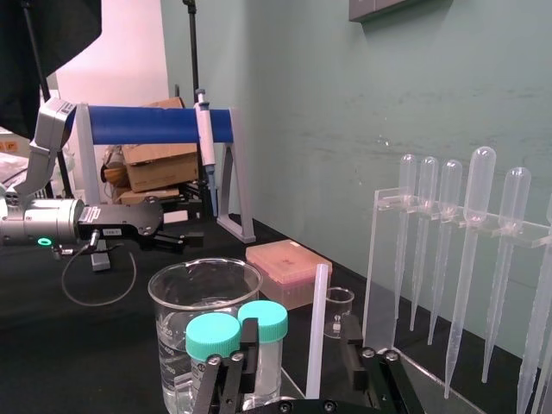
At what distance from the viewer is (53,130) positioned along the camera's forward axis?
333 mm

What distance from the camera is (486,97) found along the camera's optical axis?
0.614 metres

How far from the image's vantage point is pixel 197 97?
0.697m

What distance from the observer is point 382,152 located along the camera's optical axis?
33.28 inches

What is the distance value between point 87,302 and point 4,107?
3.235 ft

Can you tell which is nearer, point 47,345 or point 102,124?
point 47,345

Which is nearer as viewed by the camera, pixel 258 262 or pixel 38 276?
pixel 258 262

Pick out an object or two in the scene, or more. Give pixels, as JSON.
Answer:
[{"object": "rod", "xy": [318, 331]}]

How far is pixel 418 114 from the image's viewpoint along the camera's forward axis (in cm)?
74.0

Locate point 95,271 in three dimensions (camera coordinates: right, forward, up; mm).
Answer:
(-313, 574, -100)

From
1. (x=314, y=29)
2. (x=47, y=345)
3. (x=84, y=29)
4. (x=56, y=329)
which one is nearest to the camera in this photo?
(x=47, y=345)

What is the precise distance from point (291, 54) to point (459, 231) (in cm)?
78.3

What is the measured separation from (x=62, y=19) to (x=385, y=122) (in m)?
1.085

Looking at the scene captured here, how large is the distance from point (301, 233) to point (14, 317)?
900 mm

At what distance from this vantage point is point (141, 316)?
1.460 ft

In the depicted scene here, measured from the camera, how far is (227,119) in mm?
696

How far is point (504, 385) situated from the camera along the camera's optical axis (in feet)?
1.084

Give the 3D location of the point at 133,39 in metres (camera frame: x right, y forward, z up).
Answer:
(-1.005, 2.316, 1.193)
